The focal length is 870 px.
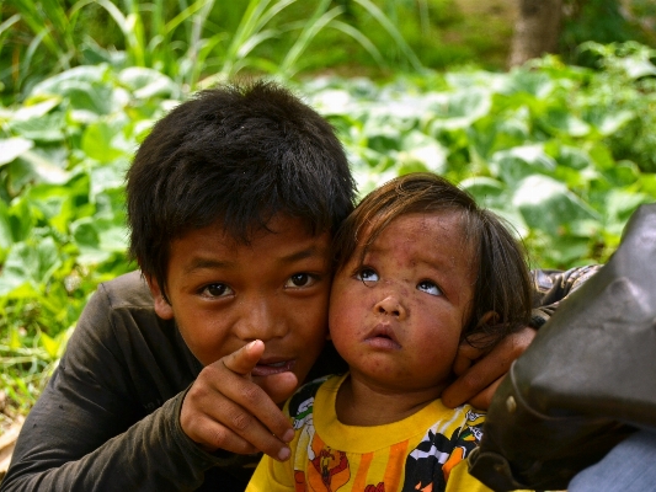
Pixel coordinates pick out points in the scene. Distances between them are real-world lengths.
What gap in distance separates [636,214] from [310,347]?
0.72 meters

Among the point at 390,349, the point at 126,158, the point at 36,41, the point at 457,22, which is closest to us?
the point at 390,349

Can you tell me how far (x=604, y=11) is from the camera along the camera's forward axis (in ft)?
21.7

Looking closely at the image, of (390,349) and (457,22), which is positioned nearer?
(390,349)

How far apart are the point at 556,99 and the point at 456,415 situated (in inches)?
127

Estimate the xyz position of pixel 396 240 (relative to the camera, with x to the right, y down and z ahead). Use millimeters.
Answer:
(122, -10, 1534)

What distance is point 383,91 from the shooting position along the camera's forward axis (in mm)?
5138

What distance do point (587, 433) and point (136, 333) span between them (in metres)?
1.19

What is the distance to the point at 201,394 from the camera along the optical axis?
1.47 meters

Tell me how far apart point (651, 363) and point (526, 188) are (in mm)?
2263

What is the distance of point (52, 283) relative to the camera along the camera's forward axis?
3.11 metres

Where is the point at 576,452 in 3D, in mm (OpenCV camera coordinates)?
(319, 264, 1107)

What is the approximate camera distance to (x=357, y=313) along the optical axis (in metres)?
1.52

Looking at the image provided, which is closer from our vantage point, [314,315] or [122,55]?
[314,315]

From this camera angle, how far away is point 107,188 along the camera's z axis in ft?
10.7

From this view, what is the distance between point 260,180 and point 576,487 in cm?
80

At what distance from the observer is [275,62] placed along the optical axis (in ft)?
21.5

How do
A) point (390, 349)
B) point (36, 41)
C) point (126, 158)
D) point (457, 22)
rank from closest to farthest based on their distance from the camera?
1. point (390, 349)
2. point (126, 158)
3. point (36, 41)
4. point (457, 22)

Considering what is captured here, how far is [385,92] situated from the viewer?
5.08 meters

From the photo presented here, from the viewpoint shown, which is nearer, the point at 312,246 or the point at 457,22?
the point at 312,246

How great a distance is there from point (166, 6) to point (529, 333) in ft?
18.0

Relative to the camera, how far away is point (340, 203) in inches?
68.0

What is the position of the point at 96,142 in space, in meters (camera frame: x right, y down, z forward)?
(-0.94, -0.42, 3.53)
